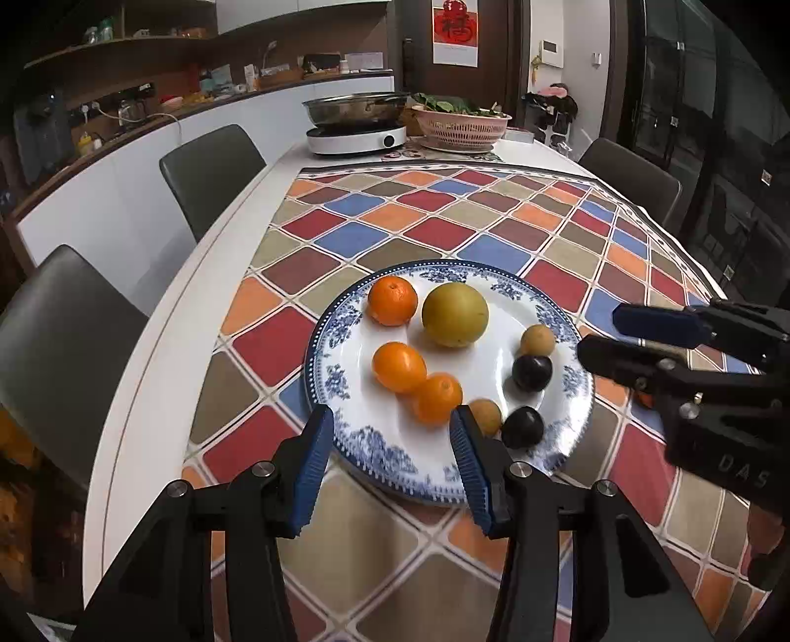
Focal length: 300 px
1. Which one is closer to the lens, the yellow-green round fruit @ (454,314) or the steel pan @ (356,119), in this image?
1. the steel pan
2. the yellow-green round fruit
2
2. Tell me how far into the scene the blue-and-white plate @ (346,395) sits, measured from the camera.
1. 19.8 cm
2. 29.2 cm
1
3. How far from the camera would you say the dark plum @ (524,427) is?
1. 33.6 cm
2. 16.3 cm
2
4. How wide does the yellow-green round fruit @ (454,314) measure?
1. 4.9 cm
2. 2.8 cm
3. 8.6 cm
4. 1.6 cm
1
